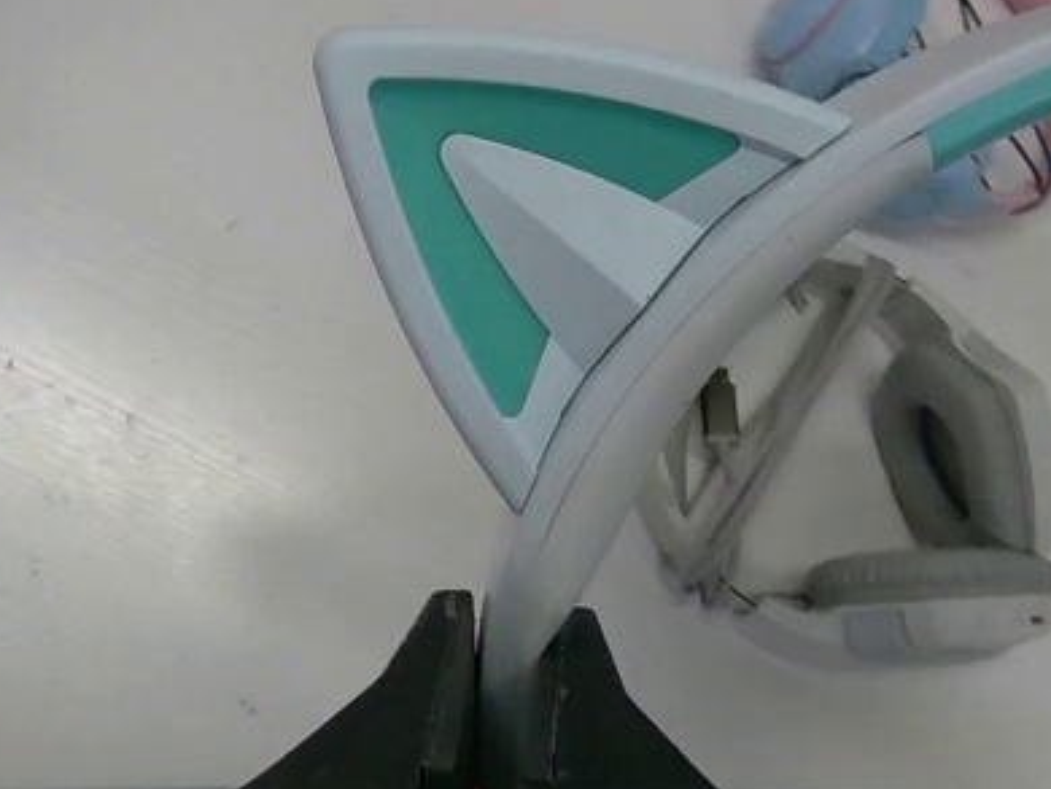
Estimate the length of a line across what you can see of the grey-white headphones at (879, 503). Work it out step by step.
True size ≈ 18.2 cm
Edge pixels: (773, 651), (993, 345)
Apparent size = √((993 - 773)² + (651 - 345)²) = 377 px
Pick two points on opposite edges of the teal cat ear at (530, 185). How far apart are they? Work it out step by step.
True size ≈ 4.1 cm
Edge pixels: (352, 33), (655, 292)
Apparent size = √((655 - 352)² + (292 - 33)²) = 399 px
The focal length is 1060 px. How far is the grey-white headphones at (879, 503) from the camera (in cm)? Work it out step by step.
Depth = focal length · true size / apparent size = 1060 · 18.2 / 377 = 51.2 cm
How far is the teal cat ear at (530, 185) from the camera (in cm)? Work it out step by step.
Depth = focal length · true size / apparent size = 1060 · 4.1 / 399 = 10.9 cm
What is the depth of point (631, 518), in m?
0.515
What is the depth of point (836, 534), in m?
0.550
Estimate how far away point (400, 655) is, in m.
0.115
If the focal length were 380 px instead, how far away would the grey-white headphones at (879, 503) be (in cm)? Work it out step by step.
Depth = focal length · true size / apparent size = 380 · 18.2 / 377 = 18.3 cm
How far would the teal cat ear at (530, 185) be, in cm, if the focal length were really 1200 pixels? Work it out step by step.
Depth = focal length · true size / apparent size = 1200 · 4.1 / 399 = 12.3 cm
